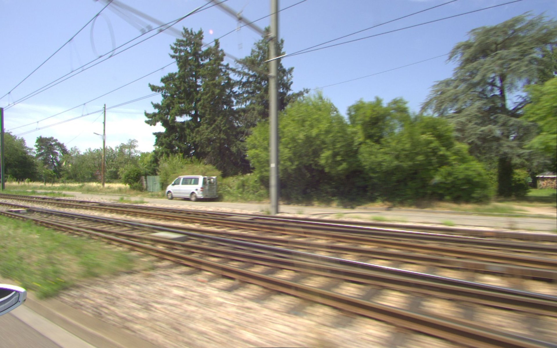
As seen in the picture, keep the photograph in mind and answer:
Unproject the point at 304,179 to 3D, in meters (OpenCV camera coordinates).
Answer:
(1.74, 0.01, 19.60)

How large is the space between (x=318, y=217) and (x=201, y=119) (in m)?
29.6

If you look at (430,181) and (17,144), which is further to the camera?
(17,144)

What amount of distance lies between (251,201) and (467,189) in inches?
529

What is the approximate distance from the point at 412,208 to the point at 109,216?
14929 mm

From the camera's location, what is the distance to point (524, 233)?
26.3ft

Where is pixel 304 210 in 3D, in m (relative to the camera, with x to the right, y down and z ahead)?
(1.37, 1.59, 15.02)

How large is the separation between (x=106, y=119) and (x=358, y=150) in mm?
36762

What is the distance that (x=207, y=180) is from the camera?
2194 cm

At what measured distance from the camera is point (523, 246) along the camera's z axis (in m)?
6.12

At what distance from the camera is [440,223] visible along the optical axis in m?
10.5

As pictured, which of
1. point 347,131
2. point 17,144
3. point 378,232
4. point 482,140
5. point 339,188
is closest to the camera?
point 378,232

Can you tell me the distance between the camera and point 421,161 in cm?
1512

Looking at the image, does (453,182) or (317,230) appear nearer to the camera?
(317,230)

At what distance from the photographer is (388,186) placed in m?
16.5

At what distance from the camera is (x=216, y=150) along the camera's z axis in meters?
28.8

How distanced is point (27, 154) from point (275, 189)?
87376 mm

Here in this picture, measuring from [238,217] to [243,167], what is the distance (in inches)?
1094

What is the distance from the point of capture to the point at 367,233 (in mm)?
7865

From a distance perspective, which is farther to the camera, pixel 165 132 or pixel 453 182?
pixel 165 132

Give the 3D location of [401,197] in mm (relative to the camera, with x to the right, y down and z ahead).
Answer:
(6953, 958, 16079)

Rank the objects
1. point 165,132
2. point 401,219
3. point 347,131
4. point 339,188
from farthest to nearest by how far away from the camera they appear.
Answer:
point 165,132
point 339,188
point 347,131
point 401,219

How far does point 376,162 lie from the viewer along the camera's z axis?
15.7 meters
